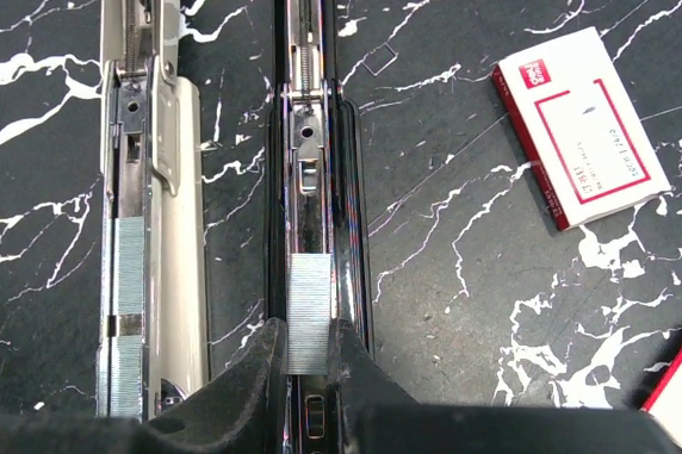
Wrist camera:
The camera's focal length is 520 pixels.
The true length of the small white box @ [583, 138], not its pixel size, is 7cm.
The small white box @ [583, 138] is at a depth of 19cm.
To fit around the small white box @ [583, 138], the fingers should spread 4cm.
